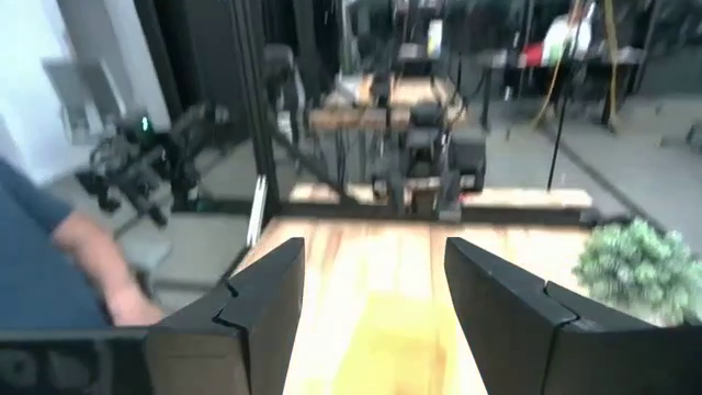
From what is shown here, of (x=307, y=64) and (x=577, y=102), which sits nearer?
(x=307, y=64)

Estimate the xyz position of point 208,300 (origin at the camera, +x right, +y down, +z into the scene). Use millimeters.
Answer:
(-27, 20, 68)

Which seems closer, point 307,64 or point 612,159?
point 307,64

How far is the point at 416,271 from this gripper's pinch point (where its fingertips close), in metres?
0.579

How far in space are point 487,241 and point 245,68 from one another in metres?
0.613

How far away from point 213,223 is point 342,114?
1080mm

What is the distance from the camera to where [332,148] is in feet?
6.850

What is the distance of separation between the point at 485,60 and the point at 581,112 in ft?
3.643

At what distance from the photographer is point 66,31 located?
10.028 feet

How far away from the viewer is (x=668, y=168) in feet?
8.886

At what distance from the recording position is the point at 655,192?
7.906ft

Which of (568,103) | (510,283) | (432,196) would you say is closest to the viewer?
(510,283)

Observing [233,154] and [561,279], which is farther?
[233,154]

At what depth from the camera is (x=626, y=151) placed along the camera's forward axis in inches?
118.73

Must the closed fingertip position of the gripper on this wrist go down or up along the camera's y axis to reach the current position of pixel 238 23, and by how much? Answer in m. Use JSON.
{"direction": "up", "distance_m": 0.362}

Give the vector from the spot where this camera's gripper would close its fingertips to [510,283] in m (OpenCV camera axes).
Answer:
(0.023, -0.001, -0.036)

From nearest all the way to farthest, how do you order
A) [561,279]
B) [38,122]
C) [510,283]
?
[510,283] < [561,279] < [38,122]

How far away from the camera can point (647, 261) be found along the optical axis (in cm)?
45.4

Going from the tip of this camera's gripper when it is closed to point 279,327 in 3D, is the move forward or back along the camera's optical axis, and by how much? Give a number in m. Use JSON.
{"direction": "back", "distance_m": 0.030}

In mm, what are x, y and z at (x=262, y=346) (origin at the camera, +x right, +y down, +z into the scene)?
(-17, 29, 70)

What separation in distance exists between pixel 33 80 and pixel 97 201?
9.918 ft

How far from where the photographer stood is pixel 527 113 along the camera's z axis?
140.16 inches

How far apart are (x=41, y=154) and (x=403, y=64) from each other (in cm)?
306.1

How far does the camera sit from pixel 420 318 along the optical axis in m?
0.552

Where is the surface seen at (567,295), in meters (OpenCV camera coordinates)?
(0.042, 0.019, 0.068)

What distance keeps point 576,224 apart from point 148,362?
882mm

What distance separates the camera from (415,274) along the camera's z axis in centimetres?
65.7
